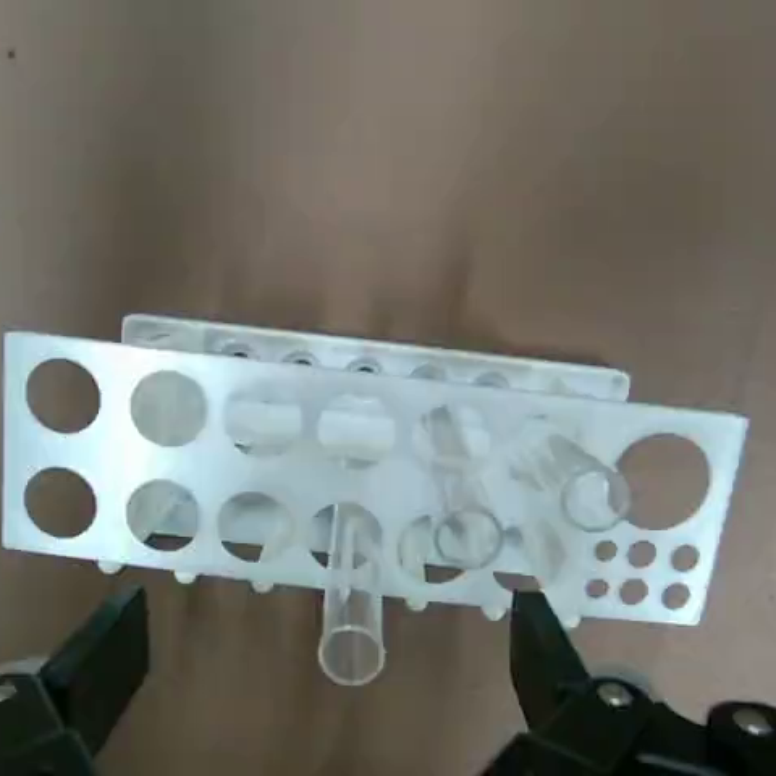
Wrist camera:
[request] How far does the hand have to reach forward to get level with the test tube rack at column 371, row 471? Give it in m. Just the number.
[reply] 0.033
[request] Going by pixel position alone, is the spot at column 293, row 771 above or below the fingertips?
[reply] Below.
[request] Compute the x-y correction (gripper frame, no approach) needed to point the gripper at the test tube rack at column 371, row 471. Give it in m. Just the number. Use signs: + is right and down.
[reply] (0.009, -0.025)
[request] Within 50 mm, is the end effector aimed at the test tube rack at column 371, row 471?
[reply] Yes.
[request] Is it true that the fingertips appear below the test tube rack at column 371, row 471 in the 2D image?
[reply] Yes.
